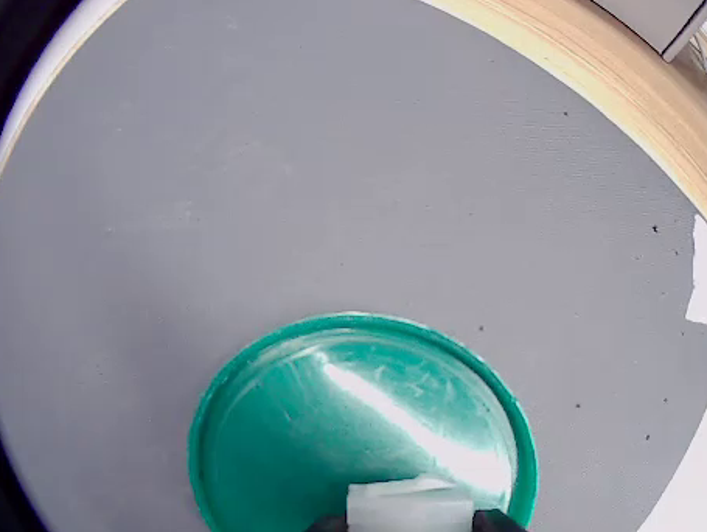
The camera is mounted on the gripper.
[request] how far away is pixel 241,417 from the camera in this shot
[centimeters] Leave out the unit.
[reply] 9.5
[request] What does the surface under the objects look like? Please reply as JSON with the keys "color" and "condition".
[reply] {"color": "grey", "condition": "mostly smooth, with small dark specks and faint marks"}
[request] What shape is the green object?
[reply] Round, with a raised rim
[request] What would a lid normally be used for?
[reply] A lid is normally used to cover and close a container.
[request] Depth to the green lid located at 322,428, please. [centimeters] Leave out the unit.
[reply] 9.5
